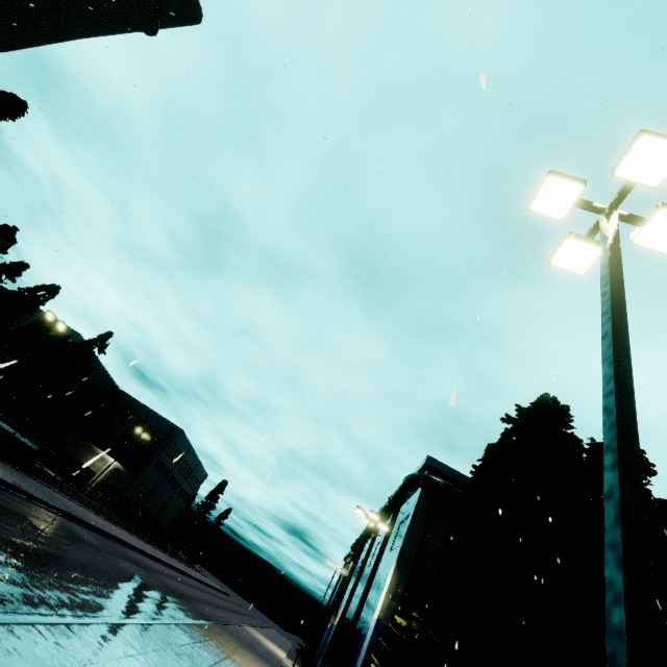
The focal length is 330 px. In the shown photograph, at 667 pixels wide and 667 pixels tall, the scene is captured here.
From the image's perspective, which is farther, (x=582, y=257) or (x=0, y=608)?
(x=0, y=608)

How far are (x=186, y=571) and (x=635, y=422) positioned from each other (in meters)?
60.9

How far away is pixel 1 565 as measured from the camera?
8.93 metres

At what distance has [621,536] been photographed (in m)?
2.33

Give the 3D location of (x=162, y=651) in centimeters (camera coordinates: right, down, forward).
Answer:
(-533, 990, 1038)

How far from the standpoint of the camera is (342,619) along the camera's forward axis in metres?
34.7

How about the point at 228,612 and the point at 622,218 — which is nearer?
the point at 622,218

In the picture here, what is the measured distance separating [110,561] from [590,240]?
88.5 ft

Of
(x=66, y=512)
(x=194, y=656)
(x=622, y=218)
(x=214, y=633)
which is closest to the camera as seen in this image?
(x=622, y=218)

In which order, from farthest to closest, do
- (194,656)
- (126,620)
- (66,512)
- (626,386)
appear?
(66,512) > (194,656) > (126,620) > (626,386)

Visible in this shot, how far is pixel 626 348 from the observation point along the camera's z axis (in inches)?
140

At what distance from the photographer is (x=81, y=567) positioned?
46.4 ft

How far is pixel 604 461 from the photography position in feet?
9.33

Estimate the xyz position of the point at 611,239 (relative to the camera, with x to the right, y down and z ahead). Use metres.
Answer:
(4.24, -1.44, 5.09)

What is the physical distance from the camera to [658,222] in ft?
18.4

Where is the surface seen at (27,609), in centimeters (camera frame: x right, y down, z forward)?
(-713, 643, 777)

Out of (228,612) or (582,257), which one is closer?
(582,257)

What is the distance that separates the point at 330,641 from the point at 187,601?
17005 mm

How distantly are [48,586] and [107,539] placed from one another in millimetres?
21293

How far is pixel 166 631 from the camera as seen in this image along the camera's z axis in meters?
12.8

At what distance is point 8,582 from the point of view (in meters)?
8.35

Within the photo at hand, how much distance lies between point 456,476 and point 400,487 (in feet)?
15.2

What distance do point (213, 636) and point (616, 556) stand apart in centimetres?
2373
